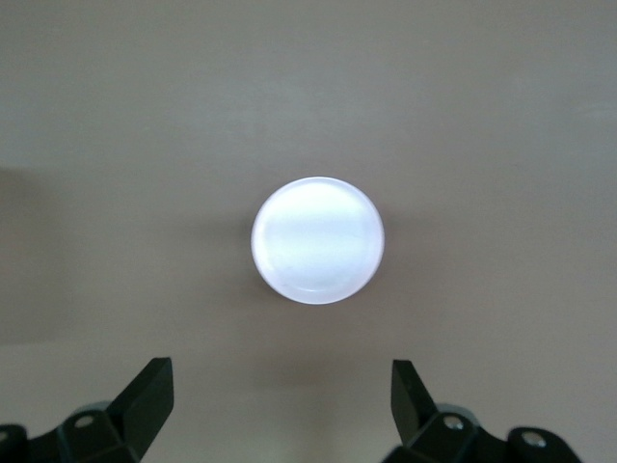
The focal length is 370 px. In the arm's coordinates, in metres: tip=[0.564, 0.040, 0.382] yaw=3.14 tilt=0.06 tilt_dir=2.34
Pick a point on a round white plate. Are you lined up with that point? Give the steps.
Round white plate: at (318, 229)
Going straight down, the gripper lands at: (289, 233)
Gap right in the image ~ 0.042 m
Gap up in the image ~ 0.006 m
Image right, in the arm's axes = (cos(yaw), sin(yaw)) = (cos(3.14), sin(3.14)) = (-1.000, 0.002)
Image up, in the arm's axes = (-sin(yaw), cos(yaw)) = (-0.002, -1.000)
Move = gap right * image right + gap up * image up = 0.042 * (-1.000, 0.002) + 0.006 * (-0.002, -1.000) = (-0.042, -0.006) m
Goal = tip + move = (0.564, 0.040) + (-0.042, -0.006) = (0.522, 0.034) m
Length of the move = sqrt((-0.042)**2 + (-0.006)**2) = 0.042 m
Lined up (within 0.02 m)? 0.042 >= 0.02, so no
